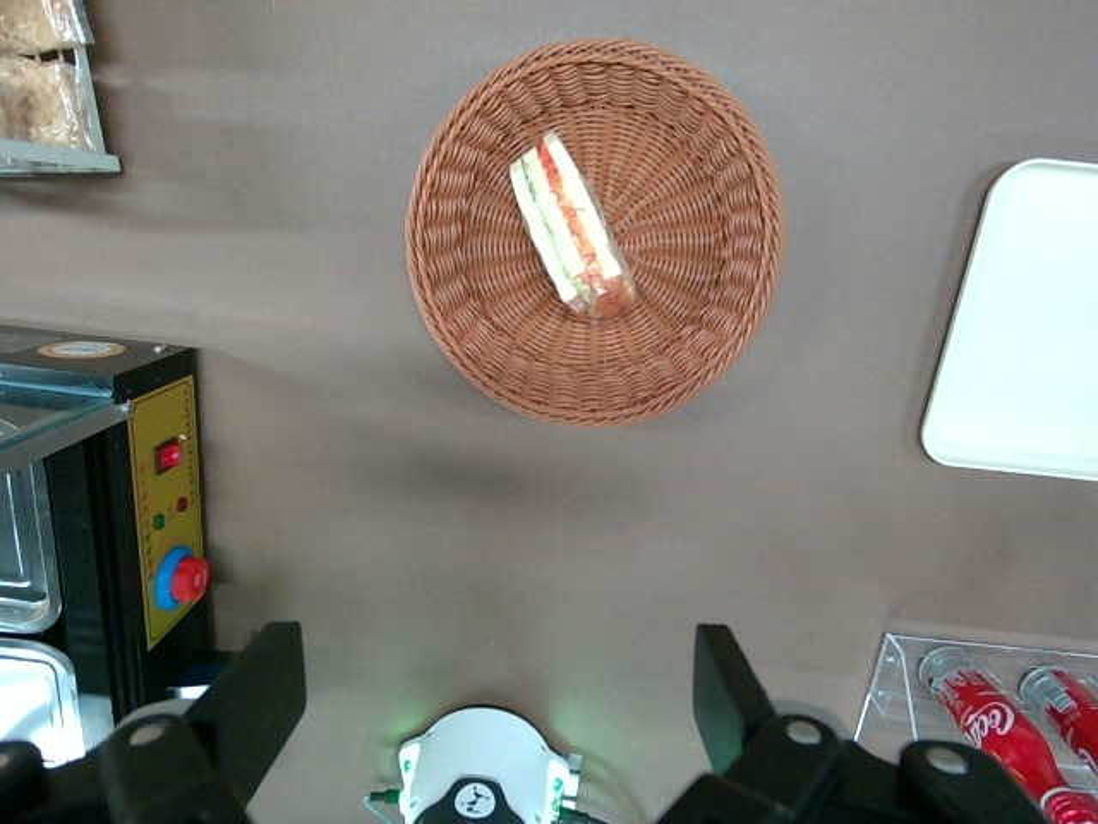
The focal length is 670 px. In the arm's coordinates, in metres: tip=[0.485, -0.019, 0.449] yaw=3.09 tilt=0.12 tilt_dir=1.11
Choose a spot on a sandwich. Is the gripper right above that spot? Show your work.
Sandwich: pixel (573, 227)
Where the gripper would land: (560, 344)
Gap right in the picture: about 0.013 m
Gap up in the picture: about 0.098 m
Picture right, in the arm's axes = (cos(yaw), sin(yaw)) = (cos(3.09), sin(3.09)) = (-0.999, 0.052)
Picture up, in the arm's axes = (-sin(yaw), cos(yaw)) = (-0.052, -0.999)
Move = gap right * picture right + gap up * picture up = 0.013 * (-0.999, 0.052) + 0.098 * (-0.052, -0.999) = (-0.018, -0.097) m
Target = tip + move = (0.485, -0.019) + (-0.018, -0.097) = (0.467, -0.116) m
Length of the move = sqrt((-0.018)^2 + (-0.097)^2) = 0.099 m
Lined up (within 0.02 m)? 0.099 >= 0.02, so no
